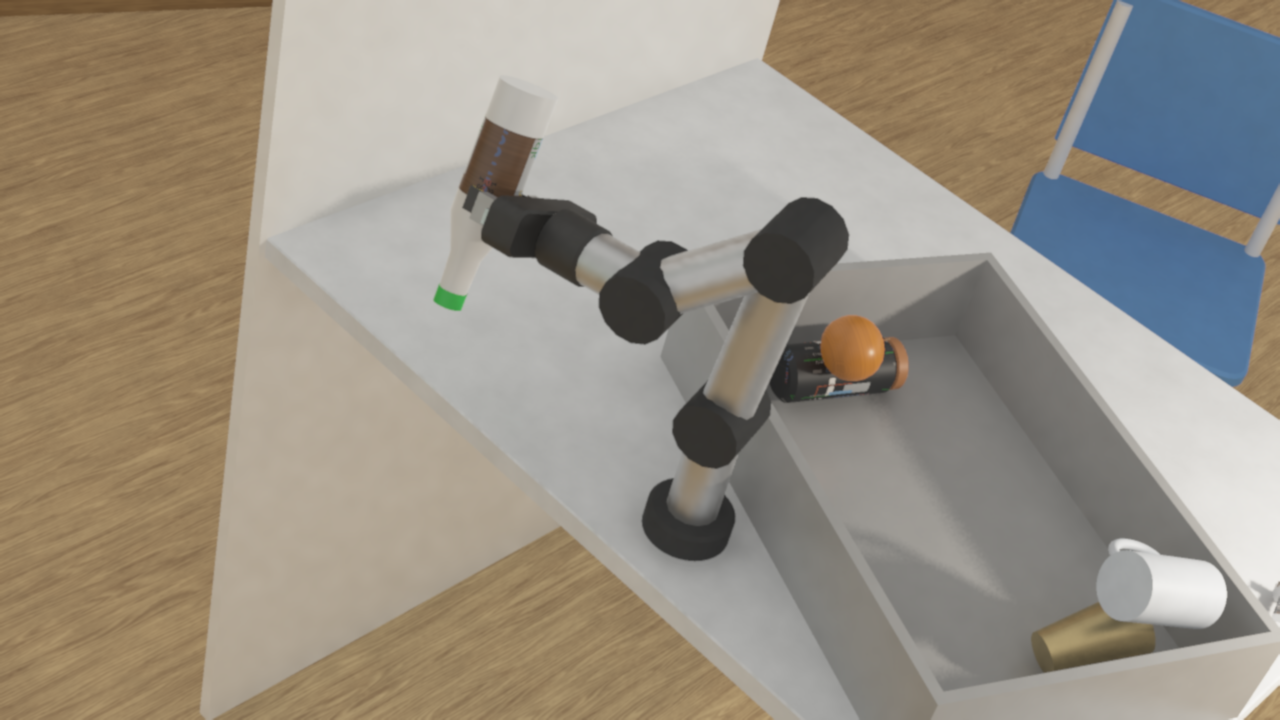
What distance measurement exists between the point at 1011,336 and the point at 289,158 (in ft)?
2.765

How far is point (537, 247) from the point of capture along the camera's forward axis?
176.1 centimetres

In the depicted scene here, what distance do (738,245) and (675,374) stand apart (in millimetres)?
433

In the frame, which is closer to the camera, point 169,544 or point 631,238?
point 631,238

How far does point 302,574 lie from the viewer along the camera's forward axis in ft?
8.585

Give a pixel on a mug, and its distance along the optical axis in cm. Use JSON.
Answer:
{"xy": [1159, 587], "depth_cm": 175.8}

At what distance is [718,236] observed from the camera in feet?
7.613

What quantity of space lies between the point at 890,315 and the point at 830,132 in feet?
1.474

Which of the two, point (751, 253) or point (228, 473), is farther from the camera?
point (228, 473)

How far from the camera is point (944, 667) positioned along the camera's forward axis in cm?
184.5

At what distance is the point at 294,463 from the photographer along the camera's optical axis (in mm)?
2438

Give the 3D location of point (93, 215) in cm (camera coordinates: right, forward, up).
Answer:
(-100.8, 346.2, 26.7)

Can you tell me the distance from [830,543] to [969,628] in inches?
7.95

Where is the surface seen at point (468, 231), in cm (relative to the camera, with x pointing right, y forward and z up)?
(-16.5, 181.0, 12.4)

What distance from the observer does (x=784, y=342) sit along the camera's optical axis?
172.7 centimetres

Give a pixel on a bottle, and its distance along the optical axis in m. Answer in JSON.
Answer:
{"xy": [494, 175], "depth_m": 1.790}

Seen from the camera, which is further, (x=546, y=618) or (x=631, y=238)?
(x=546, y=618)

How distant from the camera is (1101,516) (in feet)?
6.681

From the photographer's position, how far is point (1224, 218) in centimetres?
432.7
